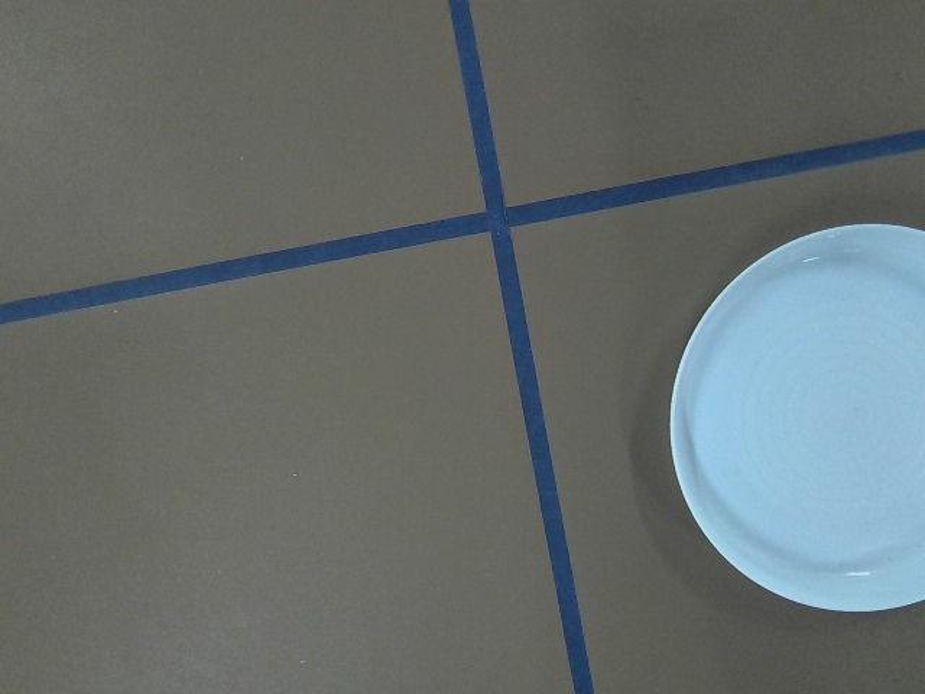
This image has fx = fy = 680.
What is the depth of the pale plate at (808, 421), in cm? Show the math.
True size ≈ 18.2 cm
Edge pixels: (797, 239), (797, 602)
Size in pixels = 602 - 239 = 363 px
Distance from the camera = focal length * true size / size in pixels = 680 * 18.2 / 363 = 34.1 cm
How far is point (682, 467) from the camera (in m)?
0.341
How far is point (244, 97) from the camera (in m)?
0.339
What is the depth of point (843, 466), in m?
0.343
